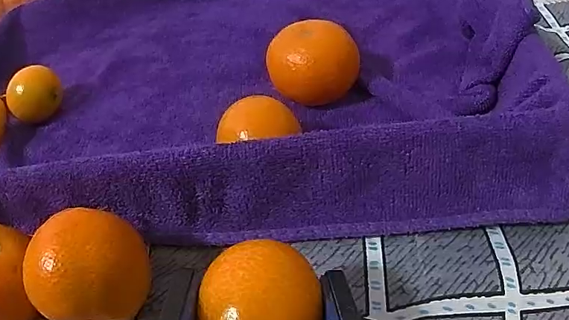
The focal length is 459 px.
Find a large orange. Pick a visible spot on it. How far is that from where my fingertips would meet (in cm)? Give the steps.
Where the fingertips would meet: pixel (264, 293), depth ≈ 12.9 cm
Large orange: pixel (258, 315), depth ≈ 9.7 cm
Ahead = object depth − fingertip depth = 9.7 − 12.9 = -3.2 cm
Right of the fingertips ≈ -0.1 cm
Down from the fingertips ≈ -0.4 cm
Distance = √(ahead² + right² + down²) = √((-3.2)² + (-0.1)² + (-0.4)²) = 3.2 cm
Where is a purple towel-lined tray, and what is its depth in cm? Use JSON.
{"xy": [220, 196], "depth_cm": 15.1}
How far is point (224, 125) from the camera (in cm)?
16.6
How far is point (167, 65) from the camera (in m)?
0.25
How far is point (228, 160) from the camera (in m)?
0.14
